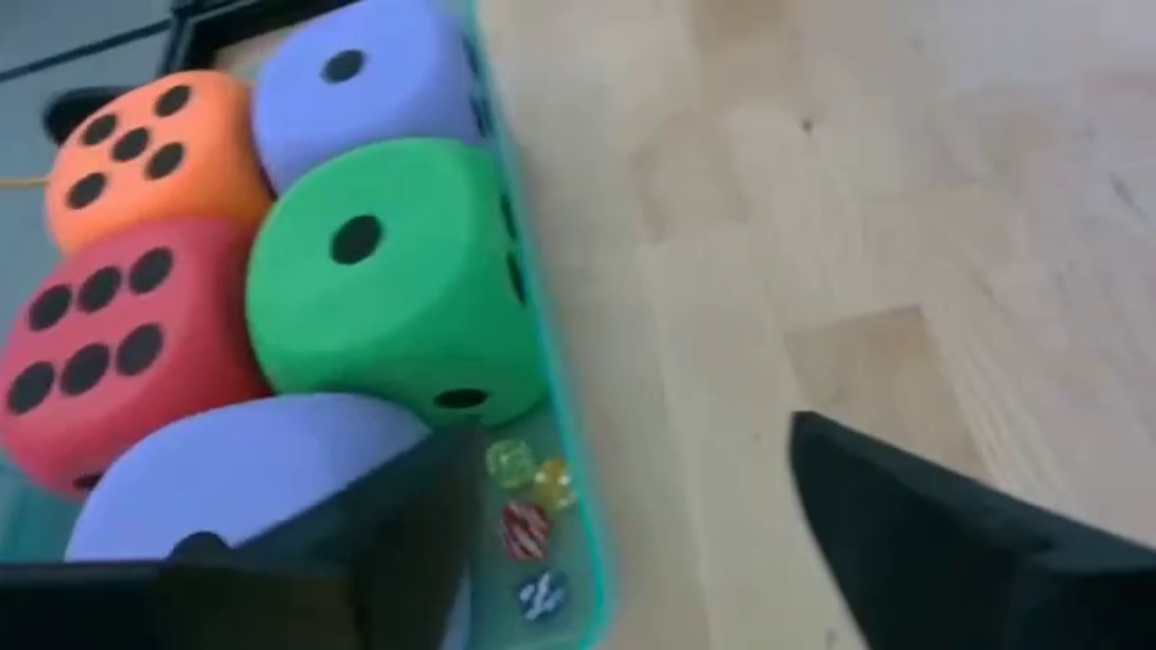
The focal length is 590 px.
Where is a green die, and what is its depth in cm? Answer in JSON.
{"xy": [387, 309], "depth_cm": 14.4}
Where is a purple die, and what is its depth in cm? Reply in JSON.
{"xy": [367, 78], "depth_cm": 18.1}
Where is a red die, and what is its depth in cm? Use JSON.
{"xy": [127, 360], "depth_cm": 15.7}
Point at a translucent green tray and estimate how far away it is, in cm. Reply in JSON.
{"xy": [38, 515], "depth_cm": 23.1}
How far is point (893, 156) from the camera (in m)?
0.22
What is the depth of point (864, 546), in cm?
8.3
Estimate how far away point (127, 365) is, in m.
0.16
